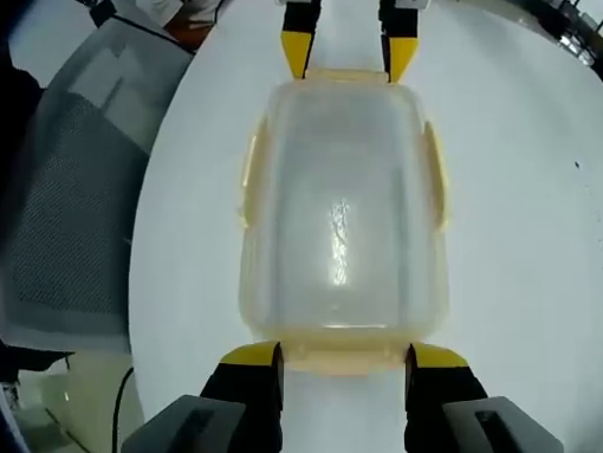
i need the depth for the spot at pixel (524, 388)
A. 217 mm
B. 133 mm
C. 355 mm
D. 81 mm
B.
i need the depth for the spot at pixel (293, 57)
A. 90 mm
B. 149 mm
B.
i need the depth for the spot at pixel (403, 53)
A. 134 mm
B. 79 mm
A.
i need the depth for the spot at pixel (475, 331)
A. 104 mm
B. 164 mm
B.
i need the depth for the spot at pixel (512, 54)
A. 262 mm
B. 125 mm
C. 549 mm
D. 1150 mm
A.
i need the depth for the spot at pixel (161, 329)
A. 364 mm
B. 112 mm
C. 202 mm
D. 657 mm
C.
